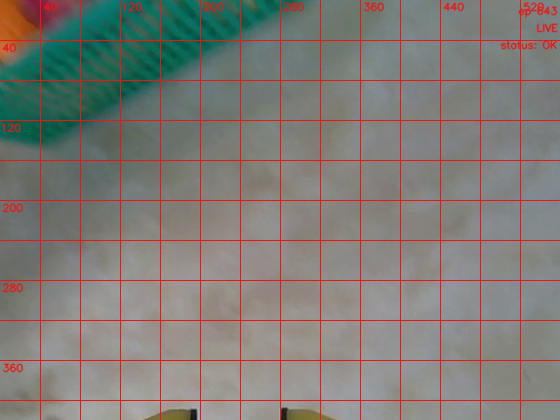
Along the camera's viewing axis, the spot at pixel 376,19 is 34 centimeters out.
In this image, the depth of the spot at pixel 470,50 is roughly 31 centimeters.
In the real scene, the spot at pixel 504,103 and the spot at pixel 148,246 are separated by 23 centimeters, point to point.
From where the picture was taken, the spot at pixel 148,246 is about 36 centimeters away.
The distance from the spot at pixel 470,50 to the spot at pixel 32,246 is 34 centimeters.
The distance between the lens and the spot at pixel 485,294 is 26 centimeters.
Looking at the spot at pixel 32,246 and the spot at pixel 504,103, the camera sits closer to the spot at pixel 504,103.
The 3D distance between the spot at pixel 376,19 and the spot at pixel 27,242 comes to 31 centimeters.
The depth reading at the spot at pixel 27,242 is 41 centimeters.
